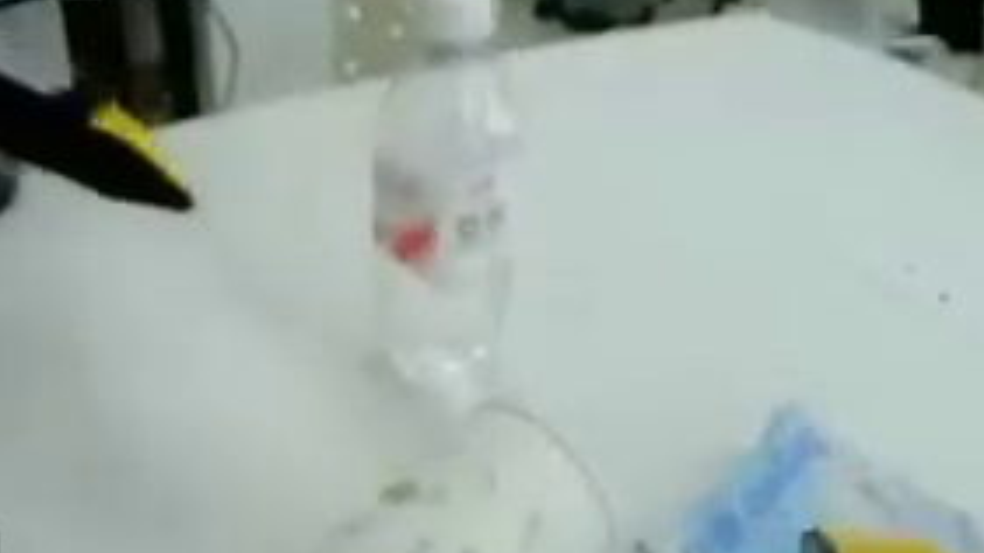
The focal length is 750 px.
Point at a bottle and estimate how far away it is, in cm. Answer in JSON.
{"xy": [442, 117], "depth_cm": 28.0}
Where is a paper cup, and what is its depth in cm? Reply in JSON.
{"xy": [499, 526], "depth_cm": 20.1}
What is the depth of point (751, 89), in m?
0.714
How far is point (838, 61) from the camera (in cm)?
83.8
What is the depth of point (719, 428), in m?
0.304
